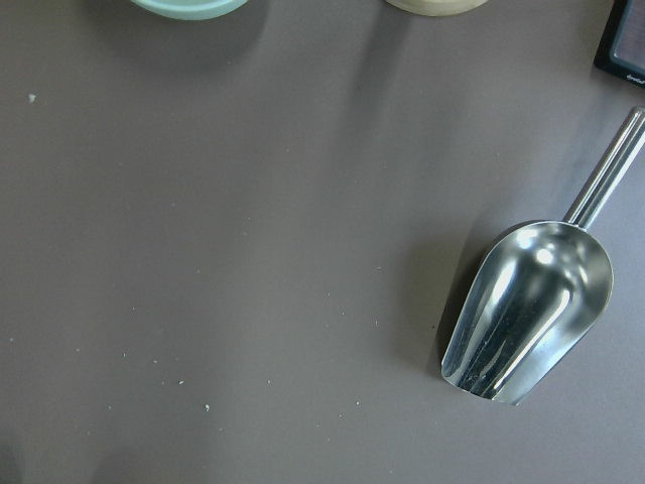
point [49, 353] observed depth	33.7 centimeters
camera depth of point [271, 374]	35.5 centimeters
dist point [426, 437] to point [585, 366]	14.3 centimeters
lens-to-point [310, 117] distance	35.3 centimeters
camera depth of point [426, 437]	36.9 centimeters
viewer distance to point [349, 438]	36.3 centimeters
